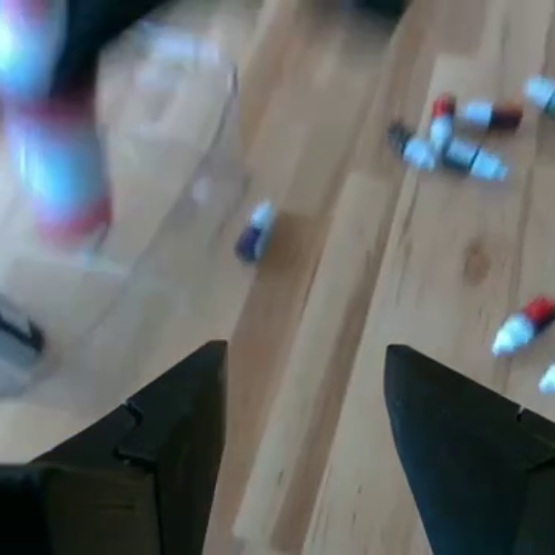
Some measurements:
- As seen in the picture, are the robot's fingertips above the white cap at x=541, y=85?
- no
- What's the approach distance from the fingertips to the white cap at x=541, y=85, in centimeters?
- 33.7 cm
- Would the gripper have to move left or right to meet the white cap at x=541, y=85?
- right
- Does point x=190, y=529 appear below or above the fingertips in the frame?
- below
